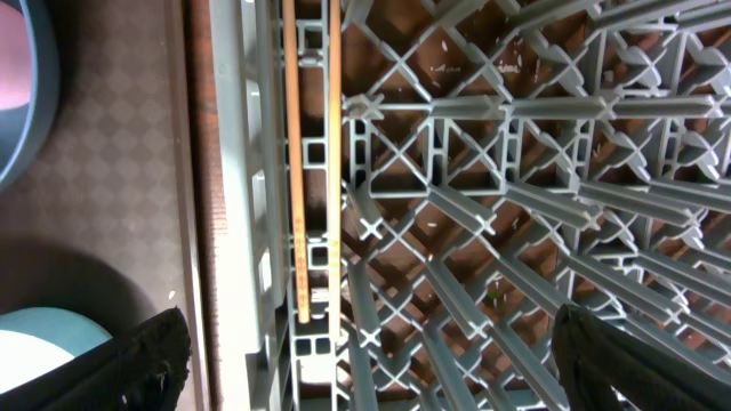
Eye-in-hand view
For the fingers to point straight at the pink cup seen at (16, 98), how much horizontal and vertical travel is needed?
Left by 7.7 inches / up by 1.5 inches.
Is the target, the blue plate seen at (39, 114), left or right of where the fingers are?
Left.
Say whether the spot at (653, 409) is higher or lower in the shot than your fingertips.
Lower.
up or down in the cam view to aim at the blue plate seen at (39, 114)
Up.
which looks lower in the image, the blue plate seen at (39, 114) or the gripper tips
The gripper tips.
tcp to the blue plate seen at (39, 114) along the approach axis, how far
Roughly 4.4 inches.
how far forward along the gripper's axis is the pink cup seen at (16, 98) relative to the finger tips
Roughly 5.5 inches.
